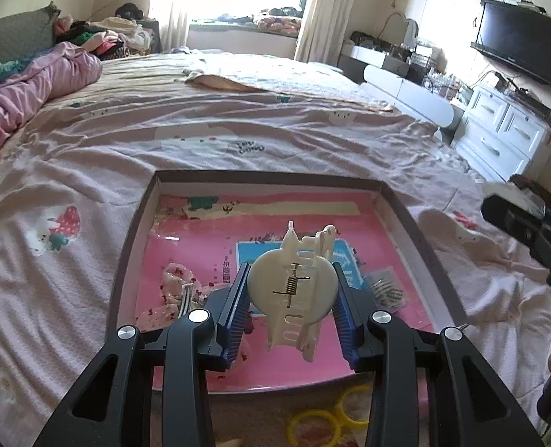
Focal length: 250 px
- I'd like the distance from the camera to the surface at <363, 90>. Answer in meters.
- It's roughly 1.019 meters from the lens.
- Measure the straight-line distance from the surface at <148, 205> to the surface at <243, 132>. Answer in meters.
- About 0.248 meters apart.
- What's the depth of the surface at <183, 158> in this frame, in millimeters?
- Roughly 344 millimeters from the viewpoint.
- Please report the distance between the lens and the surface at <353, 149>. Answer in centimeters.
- About 44.9 centimeters.
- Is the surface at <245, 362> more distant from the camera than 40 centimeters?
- no
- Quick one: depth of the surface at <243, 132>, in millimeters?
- The surface at <243, 132> sits about 422 millimeters away.
